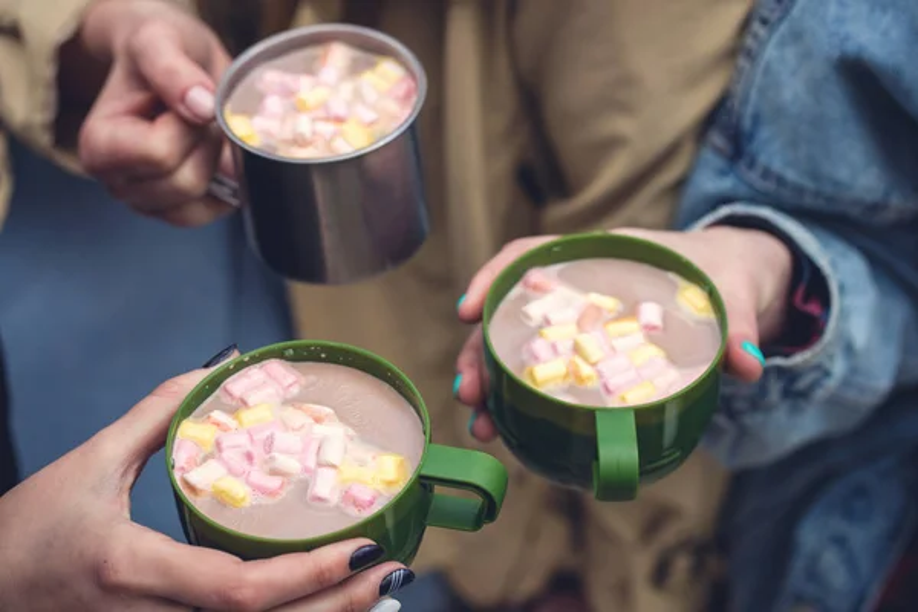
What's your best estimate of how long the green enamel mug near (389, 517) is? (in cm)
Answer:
12.4 cm
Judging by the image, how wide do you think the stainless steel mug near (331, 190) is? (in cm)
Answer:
8.9 cm
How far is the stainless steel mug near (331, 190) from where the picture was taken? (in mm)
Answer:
732 mm
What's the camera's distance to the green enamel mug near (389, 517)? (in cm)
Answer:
61.2 cm
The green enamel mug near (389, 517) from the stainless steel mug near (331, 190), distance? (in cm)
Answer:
17.7 cm
